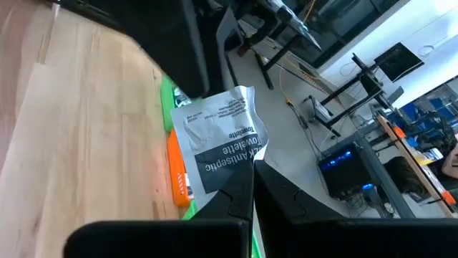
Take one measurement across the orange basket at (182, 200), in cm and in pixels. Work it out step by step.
True size: about 13.4 cm
Edge pixels: (171, 132), (182, 206)
Size in the image = sqrt((182 - 171)^2 + (206 - 132)^2) = 75 px
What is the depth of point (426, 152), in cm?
239.3
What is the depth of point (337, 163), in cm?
268.4
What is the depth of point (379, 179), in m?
2.390
